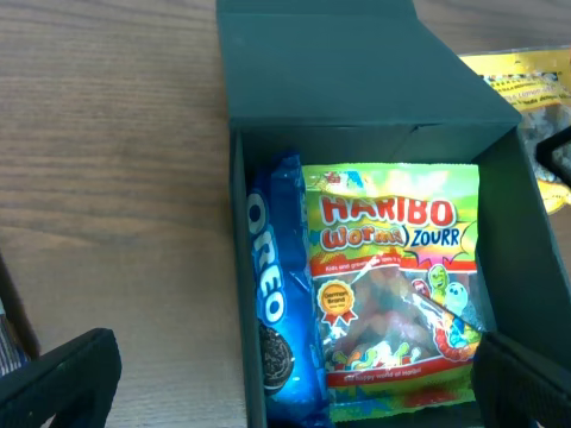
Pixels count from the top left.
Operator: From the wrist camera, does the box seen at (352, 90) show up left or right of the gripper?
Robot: In this image, the box seen at (352, 90) sits on the gripper's right.
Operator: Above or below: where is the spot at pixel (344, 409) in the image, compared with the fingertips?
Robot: In the image, the spot at pixel (344, 409) is below the fingertips.
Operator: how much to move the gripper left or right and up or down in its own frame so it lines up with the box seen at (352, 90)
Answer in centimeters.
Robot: To line the gripper up with the box seen at (352, 90) in its own frame, it should move 4.2 cm to the right and 3.1 cm up.
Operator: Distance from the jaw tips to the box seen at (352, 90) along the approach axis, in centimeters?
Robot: Counting only the direction the gripper points, the box seen at (352, 90) is ahead of the jaw tips by 21.0 cm.
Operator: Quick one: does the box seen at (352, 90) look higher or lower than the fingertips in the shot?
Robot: In the shot, the box seen at (352, 90) appears higher than the fingertips.
